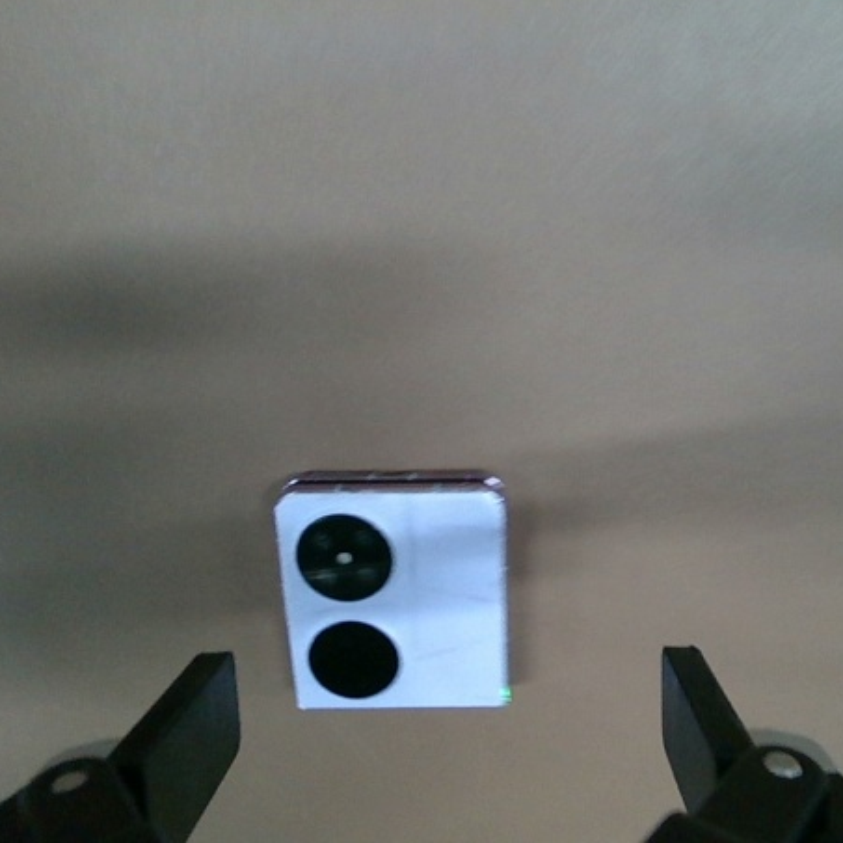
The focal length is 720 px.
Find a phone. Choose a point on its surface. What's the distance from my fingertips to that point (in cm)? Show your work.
Where the fingertips would meet: at (450, 661), depth ~ 16.4 cm
Phone: at (391, 555), depth ~ 22.8 cm
Forward = object depth - fingertip depth = 22.8 - 16.4 = 6.4 cm
Right of the fingertips ~ -2.3 cm
Down from the fingertips ~ -1.0 cm
Straight-line distance = sqrt(forward**2 + right**2 + down**2) = sqrt(6.4**2 + (-2.3)**2 + (-1.0)**2) = 6.9 cm
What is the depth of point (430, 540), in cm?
22.7
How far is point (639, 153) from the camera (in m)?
0.206
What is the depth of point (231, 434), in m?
0.233
